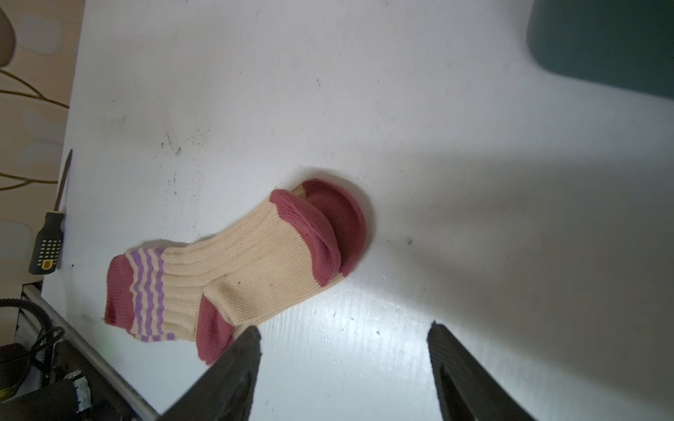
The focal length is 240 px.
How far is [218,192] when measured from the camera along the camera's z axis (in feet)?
0.744

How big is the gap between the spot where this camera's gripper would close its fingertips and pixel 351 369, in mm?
84

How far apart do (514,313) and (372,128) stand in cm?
12.9

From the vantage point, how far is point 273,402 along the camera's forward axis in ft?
0.606

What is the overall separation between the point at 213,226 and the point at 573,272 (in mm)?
264

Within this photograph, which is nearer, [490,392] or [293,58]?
[490,392]

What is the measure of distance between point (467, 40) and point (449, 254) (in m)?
0.120

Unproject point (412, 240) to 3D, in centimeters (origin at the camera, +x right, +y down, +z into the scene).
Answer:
(4.2, 2.1, 14.7)

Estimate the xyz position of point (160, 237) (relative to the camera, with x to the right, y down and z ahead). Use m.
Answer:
(-0.209, 0.035, 0.266)

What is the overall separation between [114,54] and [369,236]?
0.461 m

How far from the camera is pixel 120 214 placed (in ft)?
1.010

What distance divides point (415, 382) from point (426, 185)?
0.365 ft

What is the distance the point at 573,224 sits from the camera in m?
0.114

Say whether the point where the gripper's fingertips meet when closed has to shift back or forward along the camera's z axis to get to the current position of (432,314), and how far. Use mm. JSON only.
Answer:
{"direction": "forward", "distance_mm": 45}

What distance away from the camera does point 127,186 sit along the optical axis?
30.4 cm

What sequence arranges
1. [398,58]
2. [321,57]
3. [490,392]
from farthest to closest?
[321,57]
[398,58]
[490,392]

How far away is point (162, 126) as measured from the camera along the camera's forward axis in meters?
0.277

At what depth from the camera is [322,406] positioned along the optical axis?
0.547 ft

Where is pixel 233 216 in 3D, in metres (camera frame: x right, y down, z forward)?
(-0.102, 0.010, 0.216)

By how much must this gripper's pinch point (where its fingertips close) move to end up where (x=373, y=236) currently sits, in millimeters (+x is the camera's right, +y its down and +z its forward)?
(20, -31, 63)

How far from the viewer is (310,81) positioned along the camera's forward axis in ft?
0.616

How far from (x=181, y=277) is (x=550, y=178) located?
296 millimetres

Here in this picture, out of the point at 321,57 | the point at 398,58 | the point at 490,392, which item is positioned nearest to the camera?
the point at 490,392

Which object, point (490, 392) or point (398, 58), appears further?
point (398, 58)

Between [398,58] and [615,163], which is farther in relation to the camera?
[398,58]

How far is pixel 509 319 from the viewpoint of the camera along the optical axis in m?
0.123

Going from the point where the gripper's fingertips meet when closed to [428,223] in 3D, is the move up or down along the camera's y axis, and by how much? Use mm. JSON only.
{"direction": "up", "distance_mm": 40}
